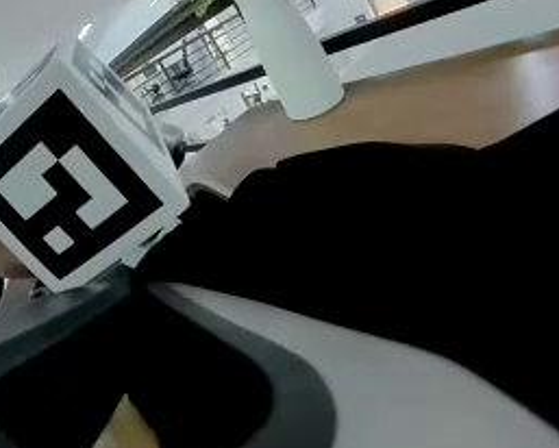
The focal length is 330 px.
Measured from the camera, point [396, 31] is 52.6 cm away.
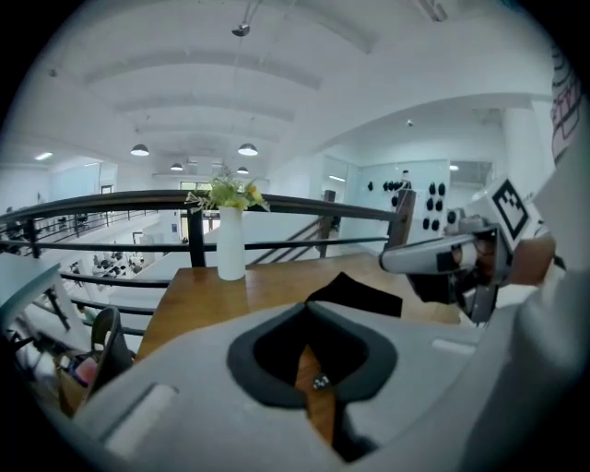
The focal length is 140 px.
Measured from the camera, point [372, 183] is 378.1 cm away.
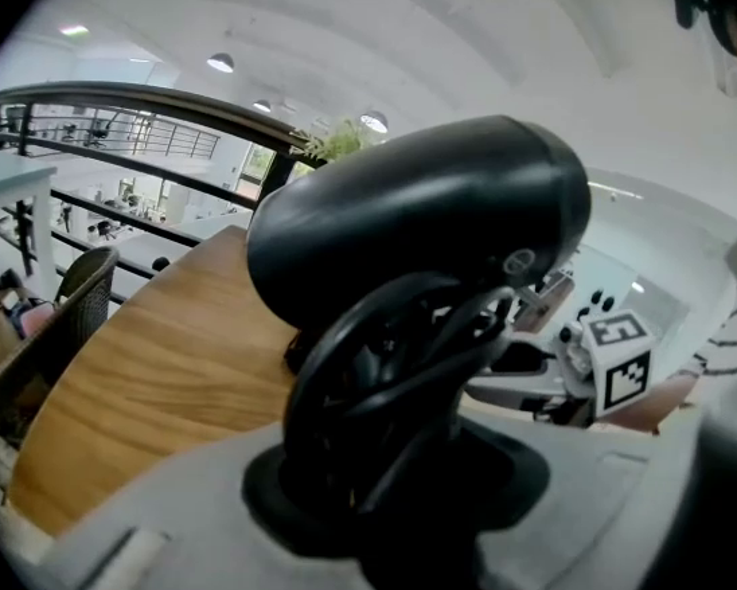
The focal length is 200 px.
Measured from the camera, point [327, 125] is 33.8 cm away.
